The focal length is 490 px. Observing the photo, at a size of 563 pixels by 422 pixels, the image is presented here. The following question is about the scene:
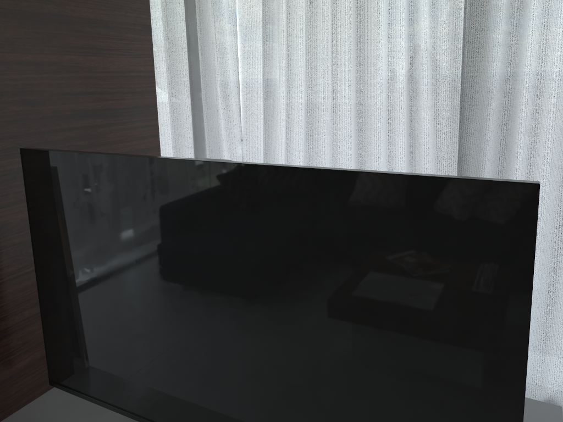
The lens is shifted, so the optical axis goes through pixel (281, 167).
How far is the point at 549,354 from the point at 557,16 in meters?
1.36

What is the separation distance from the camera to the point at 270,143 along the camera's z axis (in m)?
2.47

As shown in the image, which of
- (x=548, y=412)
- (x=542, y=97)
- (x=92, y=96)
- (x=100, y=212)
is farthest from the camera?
(x=542, y=97)

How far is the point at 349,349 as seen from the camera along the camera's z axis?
3.05 feet

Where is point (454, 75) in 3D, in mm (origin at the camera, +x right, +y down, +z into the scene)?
(723, -384, 2025)

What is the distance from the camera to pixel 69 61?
153 centimetres

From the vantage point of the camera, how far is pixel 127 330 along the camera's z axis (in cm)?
122

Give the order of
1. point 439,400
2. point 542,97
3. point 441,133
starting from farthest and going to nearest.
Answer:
point 441,133
point 542,97
point 439,400

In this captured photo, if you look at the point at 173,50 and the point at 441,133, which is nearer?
the point at 441,133

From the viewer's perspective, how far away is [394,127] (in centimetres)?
218

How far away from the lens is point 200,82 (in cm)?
267

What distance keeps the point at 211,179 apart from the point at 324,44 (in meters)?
1.46

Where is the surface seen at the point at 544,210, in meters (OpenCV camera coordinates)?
(1.06, 0.17, 1.96)

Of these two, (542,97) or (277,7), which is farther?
(277,7)

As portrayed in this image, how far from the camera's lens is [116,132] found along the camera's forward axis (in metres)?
1.71

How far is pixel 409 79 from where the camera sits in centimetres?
207

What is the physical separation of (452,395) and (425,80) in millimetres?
1521

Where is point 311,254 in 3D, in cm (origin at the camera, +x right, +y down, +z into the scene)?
(6, 17, 93)

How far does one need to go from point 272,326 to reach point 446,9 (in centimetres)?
158

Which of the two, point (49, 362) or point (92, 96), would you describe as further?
point (92, 96)

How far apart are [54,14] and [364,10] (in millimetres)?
1262

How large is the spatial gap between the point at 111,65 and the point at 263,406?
3.95 ft

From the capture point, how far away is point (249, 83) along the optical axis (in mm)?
2495
